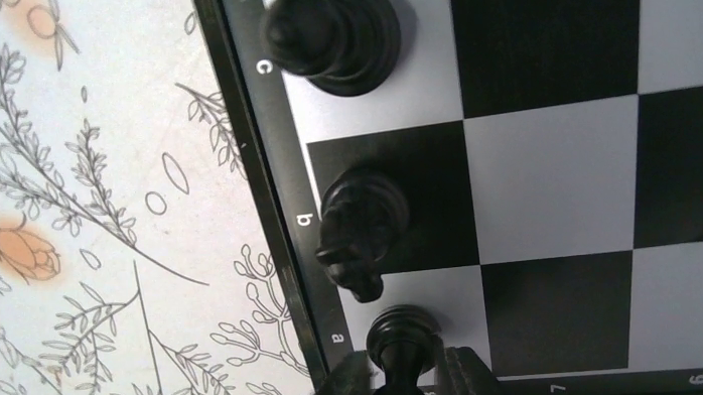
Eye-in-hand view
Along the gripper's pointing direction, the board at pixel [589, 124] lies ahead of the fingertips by 1.0 centimeters.
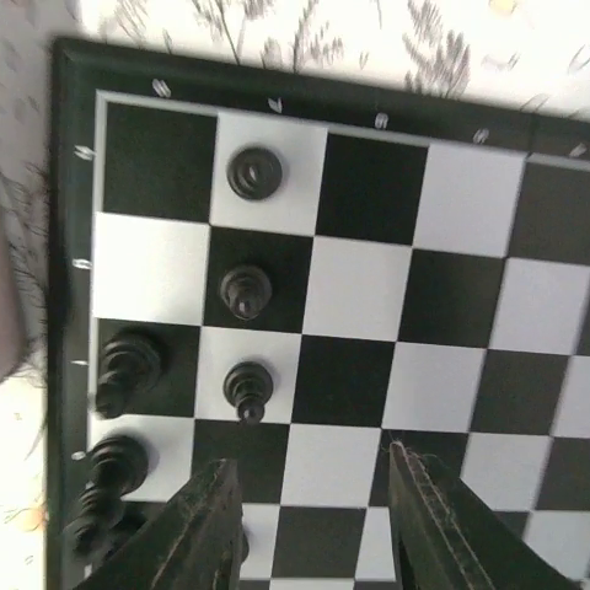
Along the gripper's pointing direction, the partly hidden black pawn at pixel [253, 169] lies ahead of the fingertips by 7.7 centimeters.
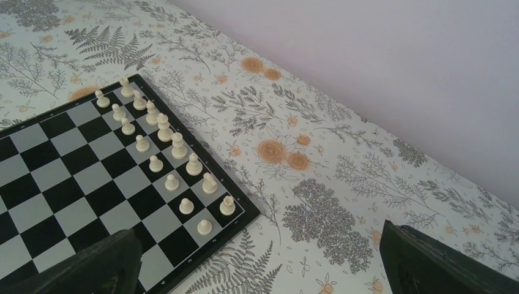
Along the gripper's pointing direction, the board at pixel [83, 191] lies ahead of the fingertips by 16.8 centimeters.
